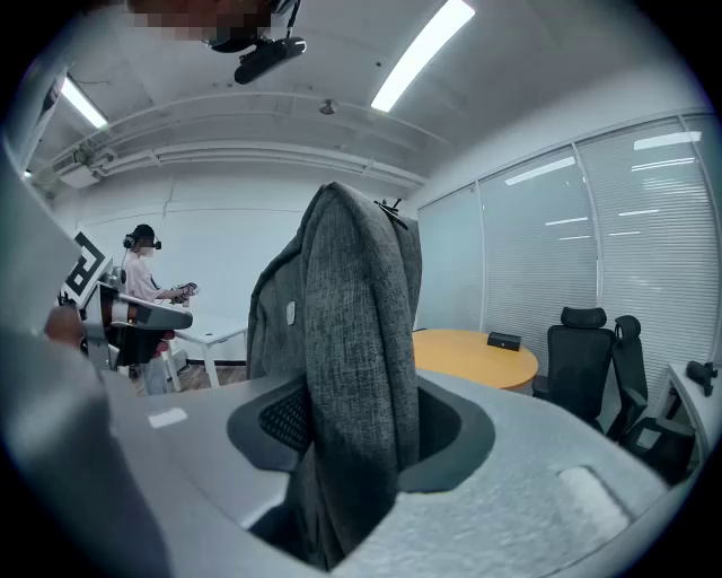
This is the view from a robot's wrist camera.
Q1. Pixel (396, 192) is how far from the round wooden table at pixel (475, 355)?
A1. About 2.61 m.

Q2. is the round wooden table at pixel (475, 355) further away than 0.74 m from cam
Reply YES or NO.
A2. YES.

Q3. Please compute the straight-line distance between pixel (386, 167) and pixel (394, 298).
A3. It's about 2.41 m.

Q4. the depth at pixel (379, 322)?
A4. 0.08 m, roughly.

Q5. Estimate depth: pixel (394, 298).
A5. Roughly 0.09 m from the viewpoint.

Q6. Which has more distance from the camera: pixel (236, 235) or pixel (337, 416)?
A6. Pixel (236, 235), by depth.

